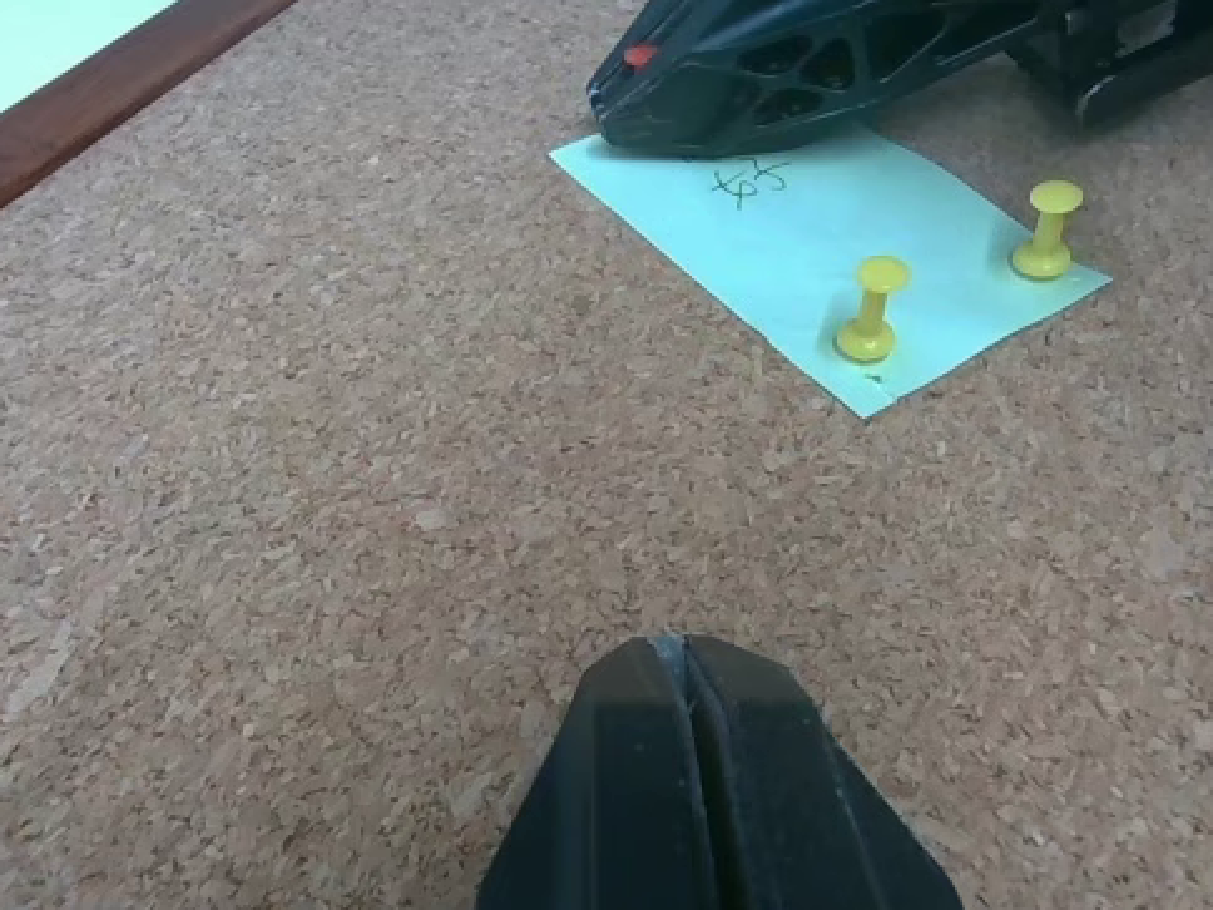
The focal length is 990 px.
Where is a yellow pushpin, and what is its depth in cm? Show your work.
Position in the image: (1056, 199)
Opposite edges: (1035, 276), (1066, 181)
Size in the image = √((1066 - 1035)² + (276 - 181)²) = 100 px
Actual size ≈ 1.3 cm
Depth = focal length · actual size / size in the image = 990 · 1.3 / 100 = 12.9 cm
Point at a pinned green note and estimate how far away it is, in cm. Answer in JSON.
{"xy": [773, 231], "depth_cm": 15.1}
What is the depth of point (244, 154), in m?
0.164
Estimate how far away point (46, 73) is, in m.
0.209
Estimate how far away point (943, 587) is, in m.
0.112
